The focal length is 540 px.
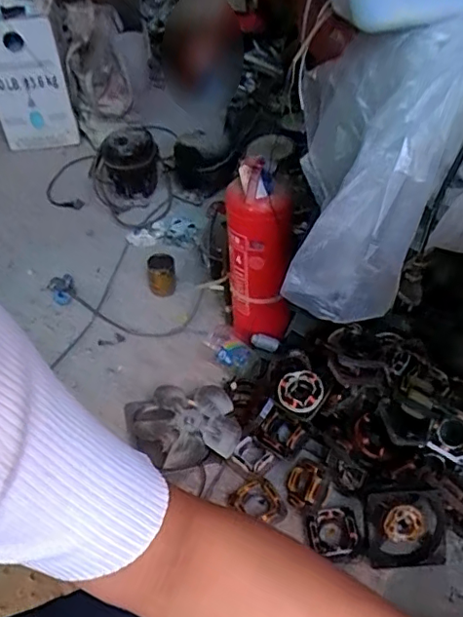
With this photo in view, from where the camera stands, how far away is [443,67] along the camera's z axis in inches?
22.39

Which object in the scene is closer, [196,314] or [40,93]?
[196,314]

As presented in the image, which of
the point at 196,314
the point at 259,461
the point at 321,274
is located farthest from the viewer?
the point at 196,314

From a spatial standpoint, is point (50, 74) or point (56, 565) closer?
point (56, 565)

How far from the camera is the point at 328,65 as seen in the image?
0.703 metres

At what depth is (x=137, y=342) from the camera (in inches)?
48.39

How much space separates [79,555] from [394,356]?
785 mm

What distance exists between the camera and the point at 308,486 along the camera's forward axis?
2.983 feet

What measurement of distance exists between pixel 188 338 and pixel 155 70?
1.482 m

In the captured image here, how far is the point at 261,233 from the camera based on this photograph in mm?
988

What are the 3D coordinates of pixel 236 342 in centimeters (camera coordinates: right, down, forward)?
(1.1, 7.4, 117.1)

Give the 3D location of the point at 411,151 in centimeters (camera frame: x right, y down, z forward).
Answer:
(18.7, -16.3, 56.4)

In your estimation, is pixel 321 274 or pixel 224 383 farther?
pixel 224 383

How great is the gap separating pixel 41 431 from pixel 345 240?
1.442ft

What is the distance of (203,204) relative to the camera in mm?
1587

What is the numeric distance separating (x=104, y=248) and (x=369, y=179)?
1.017 m

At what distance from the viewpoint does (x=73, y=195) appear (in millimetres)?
1609

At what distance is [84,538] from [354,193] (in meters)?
0.459

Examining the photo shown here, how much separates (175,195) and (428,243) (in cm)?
111.9

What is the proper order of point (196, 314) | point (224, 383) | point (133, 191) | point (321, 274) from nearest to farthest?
point (321, 274) → point (224, 383) → point (196, 314) → point (133, 191)

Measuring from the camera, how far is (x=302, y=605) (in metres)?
0.310

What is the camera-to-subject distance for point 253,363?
3.631 ft

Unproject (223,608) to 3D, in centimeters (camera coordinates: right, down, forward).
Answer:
(-0.5, 17.5, 31.3)
